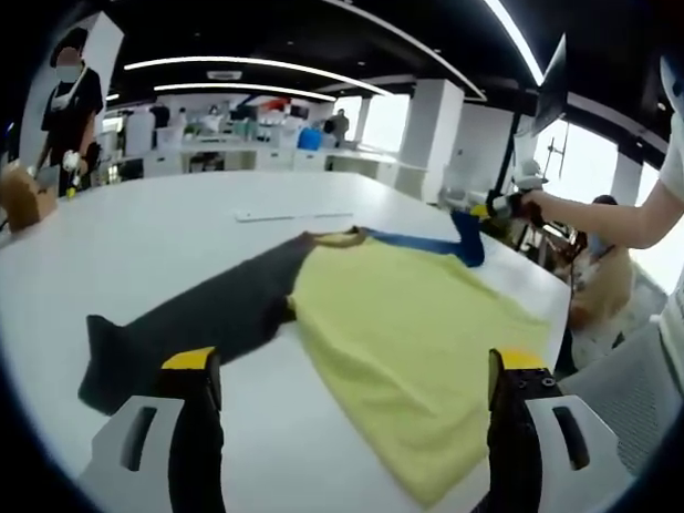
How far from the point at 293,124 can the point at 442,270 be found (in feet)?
8.071

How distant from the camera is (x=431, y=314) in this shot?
0.979 ft

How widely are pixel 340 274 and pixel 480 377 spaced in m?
0.239

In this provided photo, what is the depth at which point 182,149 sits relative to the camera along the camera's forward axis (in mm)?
1696

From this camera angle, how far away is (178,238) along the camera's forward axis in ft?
1.175

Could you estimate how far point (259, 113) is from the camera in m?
4.982

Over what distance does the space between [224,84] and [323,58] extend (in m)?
2.952

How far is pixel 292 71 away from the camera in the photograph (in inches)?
178.11

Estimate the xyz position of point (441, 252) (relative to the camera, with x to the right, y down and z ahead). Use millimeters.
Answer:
(218, -9, 487)

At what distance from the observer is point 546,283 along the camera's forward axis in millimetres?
453

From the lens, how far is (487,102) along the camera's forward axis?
3574 millimetres

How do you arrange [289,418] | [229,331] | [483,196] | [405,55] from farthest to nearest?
[405,55] > [483,196] > [229,331] > [289,418]

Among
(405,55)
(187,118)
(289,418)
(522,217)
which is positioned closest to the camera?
(289,418)

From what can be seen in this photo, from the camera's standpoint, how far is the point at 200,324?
8.48 inches

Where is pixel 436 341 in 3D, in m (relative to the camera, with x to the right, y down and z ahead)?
(0.113, 0.103, 0.254)

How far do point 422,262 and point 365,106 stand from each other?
21.627 ft

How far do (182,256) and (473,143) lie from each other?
5451 mm

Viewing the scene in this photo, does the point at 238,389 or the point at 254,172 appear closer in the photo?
the point at 238,389

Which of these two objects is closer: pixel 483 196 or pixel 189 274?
pixel 189 274

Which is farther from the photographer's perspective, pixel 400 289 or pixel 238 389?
pixel 400 289

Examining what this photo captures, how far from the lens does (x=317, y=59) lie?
3.715 meters

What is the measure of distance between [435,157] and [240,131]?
4497 mm

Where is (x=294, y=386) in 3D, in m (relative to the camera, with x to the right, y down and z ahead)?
(-0.043, 0.115, 0.183)
